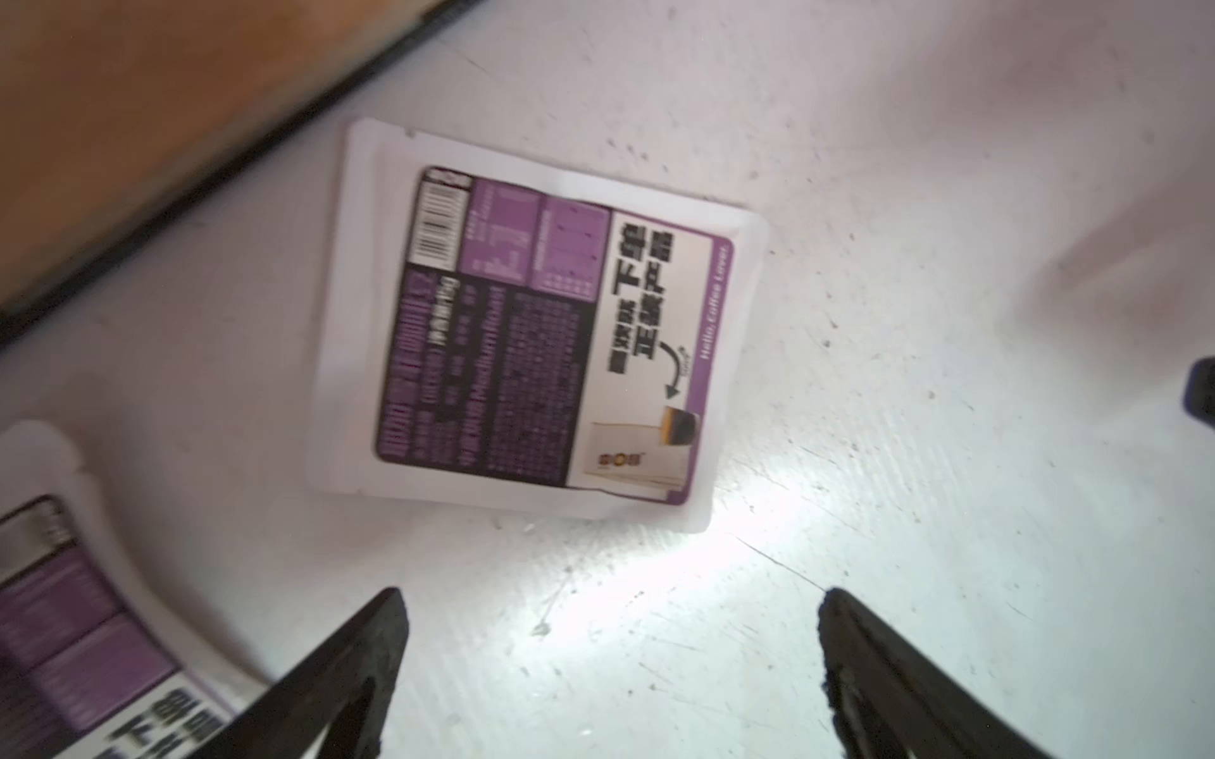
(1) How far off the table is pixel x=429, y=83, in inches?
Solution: Approximately 0.0 inches
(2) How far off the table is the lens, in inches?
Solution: Approximately 5.3 inches
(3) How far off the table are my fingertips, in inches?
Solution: Approximately 1.7 inches
